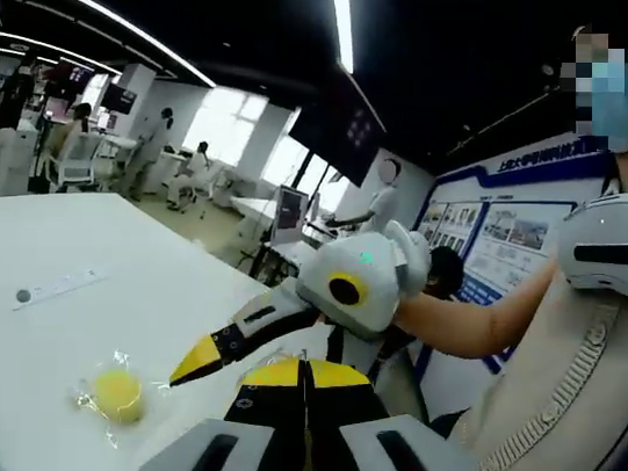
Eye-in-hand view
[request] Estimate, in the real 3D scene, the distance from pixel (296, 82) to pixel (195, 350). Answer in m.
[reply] 4.4 m
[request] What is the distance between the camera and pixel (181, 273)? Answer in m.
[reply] 0.7 m
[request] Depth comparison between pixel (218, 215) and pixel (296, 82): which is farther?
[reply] pixel (218, 215)
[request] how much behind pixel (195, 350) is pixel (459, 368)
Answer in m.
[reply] 1.3 m
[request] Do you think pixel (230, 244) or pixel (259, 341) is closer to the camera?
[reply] pixel (259, 341)
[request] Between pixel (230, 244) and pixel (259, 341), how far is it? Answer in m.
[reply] 3.3 m
